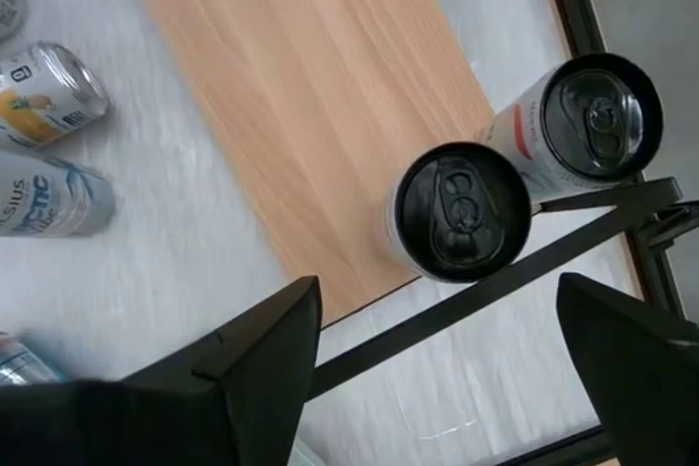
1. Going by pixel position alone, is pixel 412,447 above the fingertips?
No.
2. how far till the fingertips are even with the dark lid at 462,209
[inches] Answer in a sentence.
The forward distance from the fingertips along the gripper's axis to the dark lid at 462,209 is 2.4 in.
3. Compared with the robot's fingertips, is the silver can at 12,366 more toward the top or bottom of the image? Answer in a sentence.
The silver can at 12,366 is closer to the bottom edge than the robot's fingertips.
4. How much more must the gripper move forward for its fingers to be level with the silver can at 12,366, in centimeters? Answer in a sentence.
Looking down the gripper's axis, the fingertips are behind the silver can at 12,366 by 14.3 cm.
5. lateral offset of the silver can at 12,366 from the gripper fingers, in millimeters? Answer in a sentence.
The left-right offset of the silver can at 12,366 with respect to the end effector is 274 mm left.
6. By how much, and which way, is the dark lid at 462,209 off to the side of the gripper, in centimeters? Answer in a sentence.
The lateral shift required before the jaws line up with the dark lid at 462,209 is 1.5 cm right.
